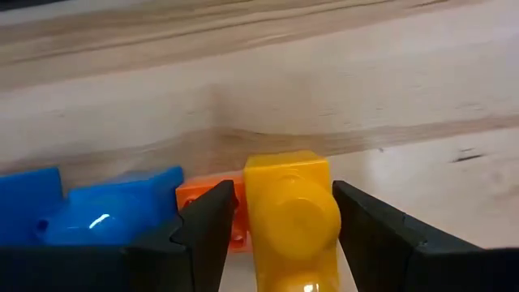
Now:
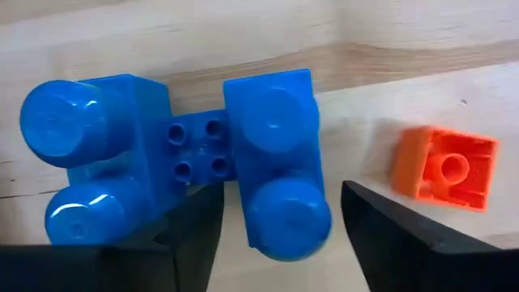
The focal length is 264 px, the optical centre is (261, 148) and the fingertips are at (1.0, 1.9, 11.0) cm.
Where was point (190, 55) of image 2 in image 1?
[74, 140]
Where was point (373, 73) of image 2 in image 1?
[254, 156]
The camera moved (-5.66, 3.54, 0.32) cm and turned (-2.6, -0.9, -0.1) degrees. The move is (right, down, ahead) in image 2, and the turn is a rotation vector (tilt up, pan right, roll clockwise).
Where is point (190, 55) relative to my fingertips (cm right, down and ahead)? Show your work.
Match in image 1: (74, 140)
Lens distortion: small
Without the rotation = (74, 140) rotated by (2.6, 0.9, 0.1) degrees = (80, 128)
Disparity in x = 80 - 190 = -110 px
Pixels from centre = 80 - 261 = -181 px
Depth = (focal length * move right - pixels from centre * move ahead) / disparity = (264 * (-5.66) - (-181) * 0.32) / (-110) = (-1494.24 - (-57.92)) / (-110) = -1436.32 / (-110) = 13.1 cm
Right of the camera = (x - centre x) * depth / focal length = (190 - 261) * 13.1 / 264 = -3.5 cm
Down from the camera = (y - centre y) * depth / focal length = (55 - 148) * 13.1 / 264 = -4.6 cm
From the fingertips = (right, down, depth) - fingertips = (-3.5, -4.6, 13.1) - (1.0, 1.9, 11.0) = (-4.5, -6.5, 2.1) cm
Between the fingers? no
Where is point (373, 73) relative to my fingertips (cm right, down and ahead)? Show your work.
Match in image 1: (254, 156)
Lens distortion: small
Without the rotation = (254, 156) rotated by (2.6, 0.9, 0.1) degrees = (258, 144)
Disparity in x = 258 - 373 = -115 px
Pixels from centre = 258 - 261 = -3 px
Depth = (focal length * move right - pixels from centre * move ahead) / disparity = (264 * (-5.66) - (-3) * 0.32) / (-115) = (-1494.24 - (-0.96)) / (-115) = -1493.28 / (-115) = 13.0 cm
Right of the camera = (x - centre x) * depth / focal length = (373 - 261) * 13.0 / 264 = 5.5 cm
Down from the camera = (y - centre y) * depth / focal length = (73 - 148) * 13.0 / 264 = -3.7 cm
From the fingertips = (right, down, depth) - fingertips = (5.5, -3.7, 13.0) - (1.0, 1.9, 11.0) = (4.5, -5.6, 2.0) cm
Between the fingers? no
